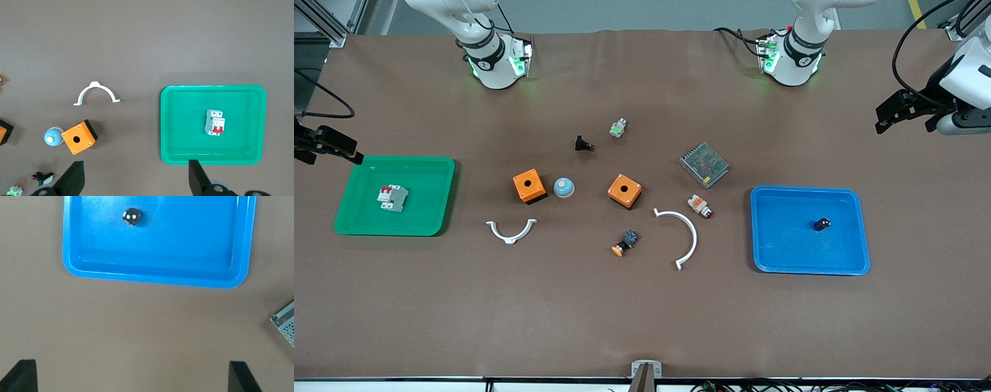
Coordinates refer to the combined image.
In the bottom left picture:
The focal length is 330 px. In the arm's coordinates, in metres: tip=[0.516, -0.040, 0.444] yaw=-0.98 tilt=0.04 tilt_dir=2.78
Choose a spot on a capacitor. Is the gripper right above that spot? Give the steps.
Capacitor: at (133, 217)
Where the gripper would land: (154, 263)
Gap right in the image ≈ -0.033 m
Gap up in the image ≈ 0.085 m
Image right, in the arm's axes = (cos(yaw), sin(yaw)) = (cos(-0.98), sin(-0.98)) = (0.557, -0.830)
Image up, in the arm's axes = (-sin(yaw), cos(yaw)) = (0.830, 0.557)
Move = gap right * image right + gap up * image up = -0.033 * (0.557, -0.830) + 0.085 * (0.830, 0.557) = (0.052, 0.075) m
New position = tip + move = (0.516, -0.040) + (0.052, 0.075) = (0.568, 0.035) m
Distance to move = sqrt(0.052^2 + 0.075^2) = 0.091 m
Lined up (within 0.02 m)? 0.091 >= 0.02, so no
